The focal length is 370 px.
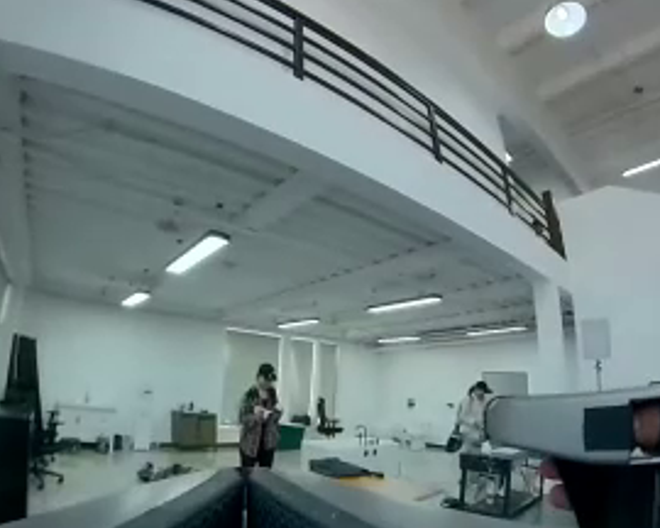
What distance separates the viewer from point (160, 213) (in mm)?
3127

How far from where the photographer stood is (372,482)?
2487 mm

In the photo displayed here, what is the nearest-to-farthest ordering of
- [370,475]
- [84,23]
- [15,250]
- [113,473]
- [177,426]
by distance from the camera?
[84,23] → [370,475] → [15,250] → [113,473] → [177,426]

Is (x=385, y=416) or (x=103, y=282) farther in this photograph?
(x=385, y=416)

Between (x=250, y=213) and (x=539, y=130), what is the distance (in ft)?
17.27

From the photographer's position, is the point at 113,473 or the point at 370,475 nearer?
the point at 370,475

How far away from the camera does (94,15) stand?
4.191 feet

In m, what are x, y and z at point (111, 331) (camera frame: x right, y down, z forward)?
(-3.751, 1.151, 5.587)

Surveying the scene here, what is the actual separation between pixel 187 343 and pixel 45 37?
6.17 metres

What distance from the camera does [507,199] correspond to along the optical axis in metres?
4.38

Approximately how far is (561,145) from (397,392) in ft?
18.55

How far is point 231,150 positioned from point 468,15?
4.85 metres

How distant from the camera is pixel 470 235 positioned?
3135 millimetres

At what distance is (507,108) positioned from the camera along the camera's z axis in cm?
529.0

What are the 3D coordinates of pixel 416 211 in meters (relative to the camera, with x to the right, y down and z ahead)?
(0.619, -0.373, 2.688)

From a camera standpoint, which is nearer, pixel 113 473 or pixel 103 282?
pixel 113 473

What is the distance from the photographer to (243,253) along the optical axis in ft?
13.61

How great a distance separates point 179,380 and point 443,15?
7.10 metres

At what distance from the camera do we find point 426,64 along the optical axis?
4033 mm

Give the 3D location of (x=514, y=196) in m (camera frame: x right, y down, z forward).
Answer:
(2.361, -0.861, 4.701)

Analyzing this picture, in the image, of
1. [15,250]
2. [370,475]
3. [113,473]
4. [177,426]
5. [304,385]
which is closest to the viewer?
[370,475]

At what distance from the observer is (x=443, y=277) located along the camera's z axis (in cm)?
496.9

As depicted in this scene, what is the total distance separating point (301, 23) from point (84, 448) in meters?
6.60
